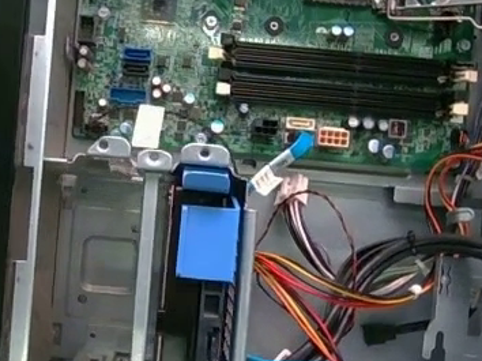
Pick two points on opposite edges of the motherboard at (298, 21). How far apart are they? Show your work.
True size ≈ 23.5 cm
Opposite edges: (78, 21), (477, 21)
Size in the image = 477 - 78 = 399 px
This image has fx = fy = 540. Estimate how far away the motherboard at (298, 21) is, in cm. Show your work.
Distance = focal length · true size / size in the image = 540 · 23.5 / 399 = 31.8 cm
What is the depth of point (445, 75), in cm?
32.4
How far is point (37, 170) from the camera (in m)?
0.182
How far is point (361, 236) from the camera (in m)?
0.344
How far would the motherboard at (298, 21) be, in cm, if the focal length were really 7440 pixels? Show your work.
Distance = focal length · true size / size in the image = 7440 · 23.5 / 399 = 438.2 cm
